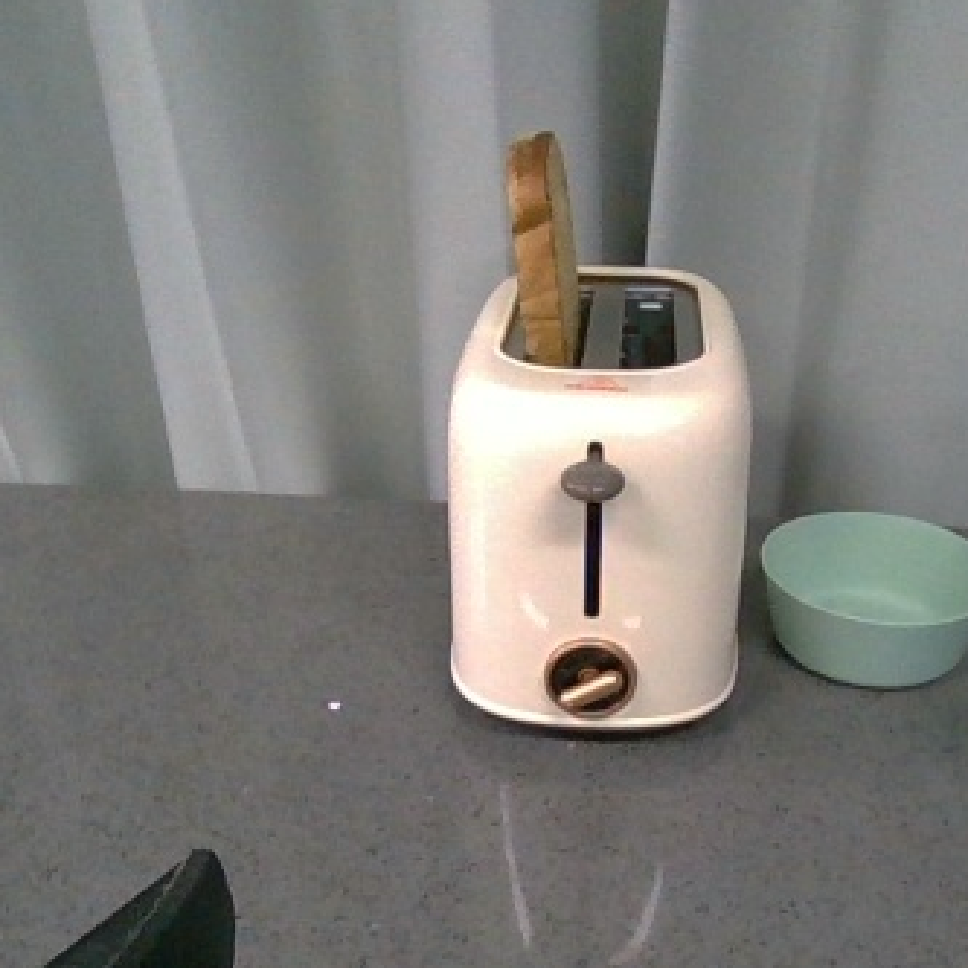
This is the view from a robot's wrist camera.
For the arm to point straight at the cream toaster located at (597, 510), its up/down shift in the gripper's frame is 11 cm down.
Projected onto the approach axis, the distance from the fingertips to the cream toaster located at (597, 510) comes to 35 cm.
